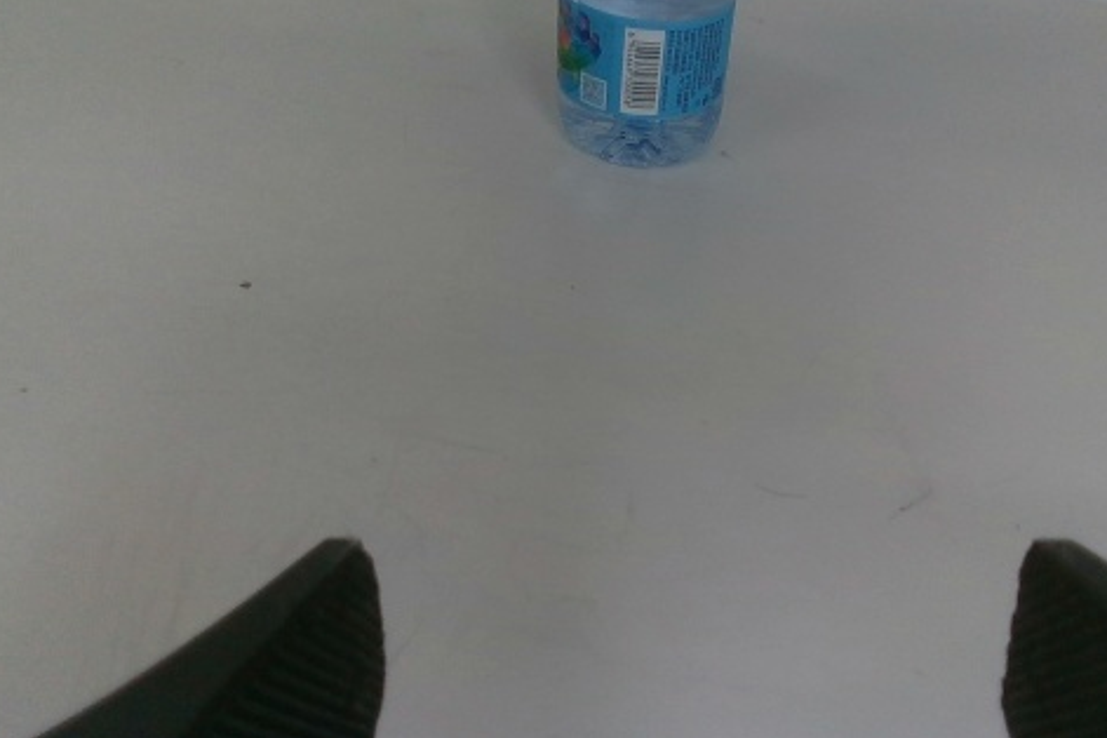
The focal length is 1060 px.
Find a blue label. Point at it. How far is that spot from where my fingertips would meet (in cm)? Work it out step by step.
Where the fingertips would meet: at (706, 608), depth ≈ 11.9 cm
Blue label: at (638, 66), depth ≈ 37.1 cm
Ahead = object depth - fingertip depth = 37.1 - 11.9 = 25.2 cm
Right of the fingertips ≈ -1.0 cm
Down from the fingertips ≈ -12.2 cm
Distance = sqrt(ahead^2 + right^2 + down^2) = sqrt(25.2^2 + (-1.0)^2 + (-12.2)^2) = 28.0 cm
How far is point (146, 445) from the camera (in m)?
0.282
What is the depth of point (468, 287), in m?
0.342
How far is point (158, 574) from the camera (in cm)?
25.4
